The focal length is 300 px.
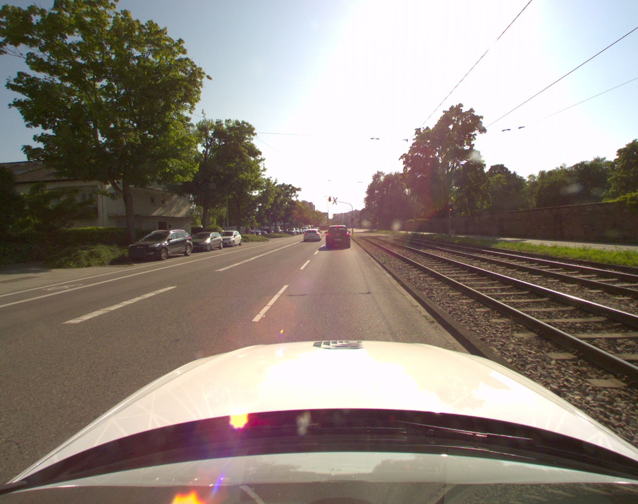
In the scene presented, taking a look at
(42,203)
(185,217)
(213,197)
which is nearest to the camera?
(42,203)

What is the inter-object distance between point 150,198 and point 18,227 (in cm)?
1500

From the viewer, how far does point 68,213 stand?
1858cm

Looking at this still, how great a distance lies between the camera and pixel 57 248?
18.4 metres

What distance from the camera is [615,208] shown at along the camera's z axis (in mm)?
14534

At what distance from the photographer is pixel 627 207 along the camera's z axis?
1380 cm

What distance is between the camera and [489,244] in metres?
16.6

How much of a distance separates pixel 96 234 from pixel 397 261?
20443mm

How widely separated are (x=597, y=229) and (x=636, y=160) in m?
50.8

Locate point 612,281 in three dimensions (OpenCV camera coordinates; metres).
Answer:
(7.63, 0.74, 7.48)

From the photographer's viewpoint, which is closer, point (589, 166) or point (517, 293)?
point (517, 293)

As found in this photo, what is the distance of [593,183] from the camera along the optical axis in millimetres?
67694

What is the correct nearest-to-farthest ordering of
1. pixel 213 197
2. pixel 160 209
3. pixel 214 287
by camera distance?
pixel 214 287
pixel 213 197
pixel 160 209

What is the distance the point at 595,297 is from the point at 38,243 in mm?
24023

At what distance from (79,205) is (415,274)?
22.6m

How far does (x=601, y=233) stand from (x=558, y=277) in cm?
1183

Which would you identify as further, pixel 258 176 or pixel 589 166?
pixel 589 166

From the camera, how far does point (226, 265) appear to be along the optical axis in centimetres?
1261

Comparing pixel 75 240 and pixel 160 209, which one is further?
pixel 160 209

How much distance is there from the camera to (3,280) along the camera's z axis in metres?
11.6

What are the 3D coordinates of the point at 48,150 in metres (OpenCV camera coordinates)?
(-13.03, -4.86, 14.78)

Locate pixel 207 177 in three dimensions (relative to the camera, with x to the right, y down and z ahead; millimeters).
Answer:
(-10063, -6733, 27404)

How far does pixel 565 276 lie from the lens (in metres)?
7.58
